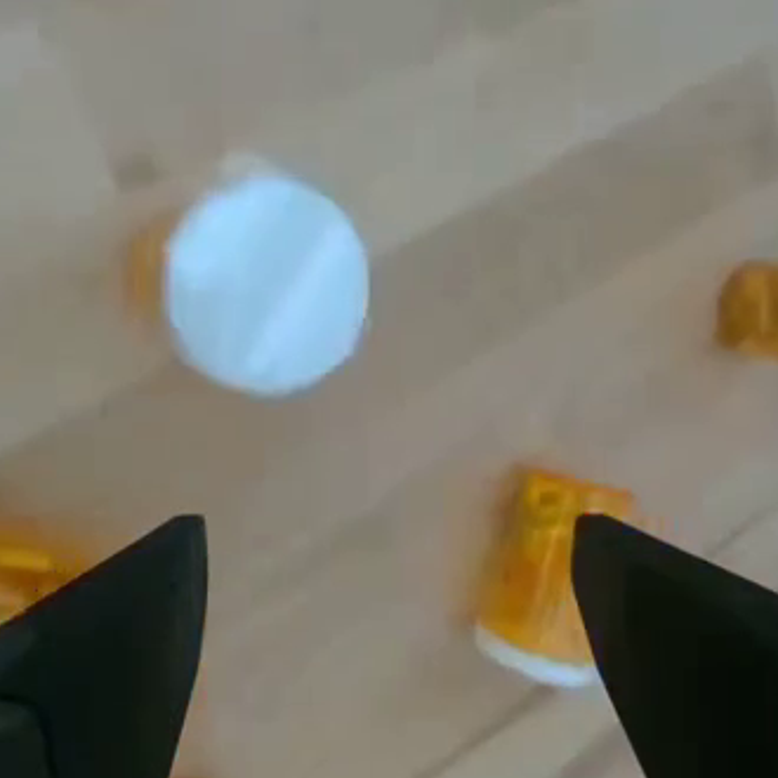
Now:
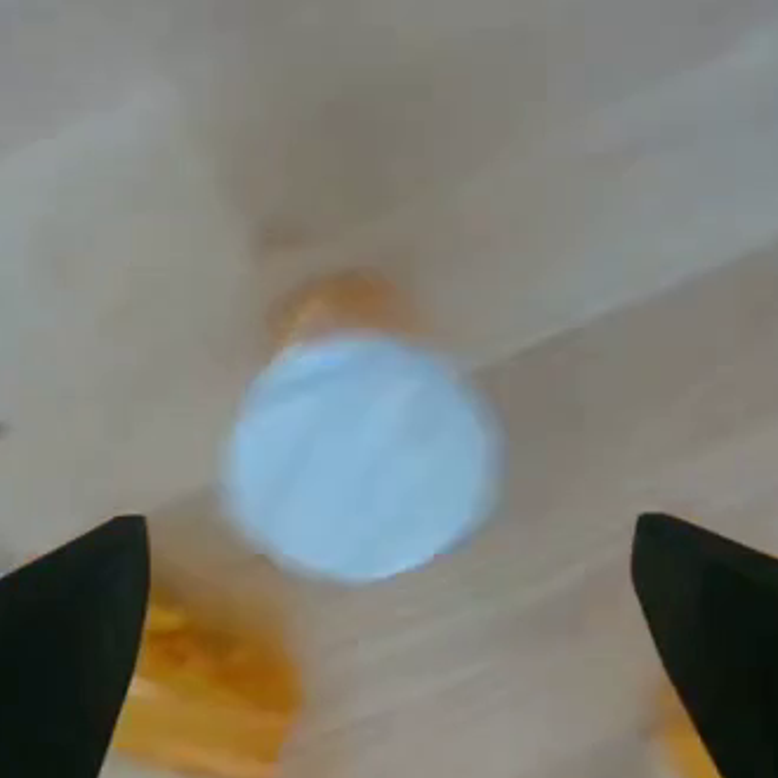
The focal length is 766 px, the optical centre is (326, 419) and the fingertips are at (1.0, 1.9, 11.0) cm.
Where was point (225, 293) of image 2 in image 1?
[84, 225]
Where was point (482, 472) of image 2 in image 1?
[363, 295]
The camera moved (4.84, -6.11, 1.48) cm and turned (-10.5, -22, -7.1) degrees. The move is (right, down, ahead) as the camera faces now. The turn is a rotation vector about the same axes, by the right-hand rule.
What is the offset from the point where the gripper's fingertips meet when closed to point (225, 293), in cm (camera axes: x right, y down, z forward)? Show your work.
In image 1: (84, 225)
Lens distortion: small
Corrected for the turn = (84, 225) rotated by (10.5, 22, 7.1) degrees = (415, 65)
Parallax in y = 65 - 293 = -228 px
Pixels from centre = 65 - 419 = -354 px
Depth = (focal length · move down - pixels from centre · move ahead) / parallax = (766 · (-6.11) - (-354) · 1.48) / (-228) = (-4680.26 - (-523.92)) / (-228) = -4156.34 / (-228) = 18.2 cm
Right of the camera = (x - centre x) · depth / focal length = (225 - 326) · 18.2 / 766 = -2.4 cm
Down from the camera = (y - centre y) · depth / focal length = (293 - 419) · 18.2 / 766 = -3.0 cm
Offset = (right, down, depth) - fingertips = (-2.4, -3.0, 18.2) - (1.0, 1.9, 11.0) = (-3.4, -4.9, 7.2) cm
Between the fingers? no
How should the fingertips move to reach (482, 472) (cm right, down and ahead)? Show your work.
In image 1: (363, 295)
Lens distortion: small
Corrected for the turn = (363, 295) rotated by (10.5, 22, 7.1) degrees = (718, 148)
Parallax in y = 148 - 472 = -324 px
Pixels from centre = 148 - 419 = -271 px
Depth = (focal length · move down - pixels from centre · move ahead) / parallax = (766 · (-6.11) - (-271) · 1.48) / (-324) = (-4680.26 - (-401.08)) / (-324) = -4279.18 / (-324) = 13.2 cm
Right of the camera = (x - centre x) · depth / focal length = (482 - 326) · 13.2 / 766 = 2.7 cm
Down from the camera = (y - centre y) · depth / focal length = (472 - 419) · 13.2 / 766 = 0.9 cm
Offset = (right, down, depth) - fingertips = (2.7, 0.9, 13.2) - (1.0, 1.9, 11.0) = (1.7, -1.0, 2.2) cm
Between the fingers? no
